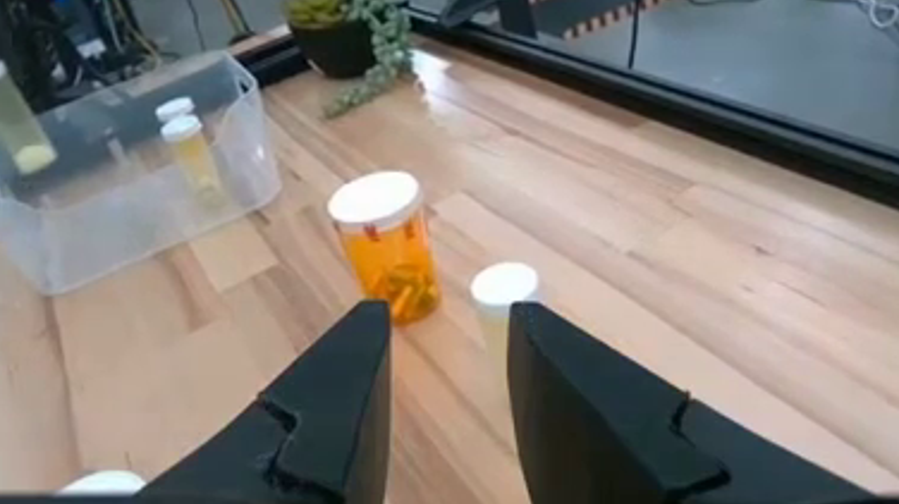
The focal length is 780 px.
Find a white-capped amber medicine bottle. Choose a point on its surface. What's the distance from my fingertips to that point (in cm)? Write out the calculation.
Where the fingertips would meet: at (461, 331), depth ≈ 10.9 cm
White-capped amber medicine bottle: at (376, 204), depth ≈ 37.4 cm
Ahead = object depth − fingertip depth = 37.4 − 10.9 = 26.5 cm
Right of the fingertips ≈ -1.5 cm
Down from the fingertips ≈ -1.6 cm
Total distance = √(ahead² + right² + down²) = √(26.5² + (-1.5)² + (-1.6)²) = 26.6 cm
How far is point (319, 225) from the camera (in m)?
0.506
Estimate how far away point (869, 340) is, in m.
0.313
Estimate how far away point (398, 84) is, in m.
0.681
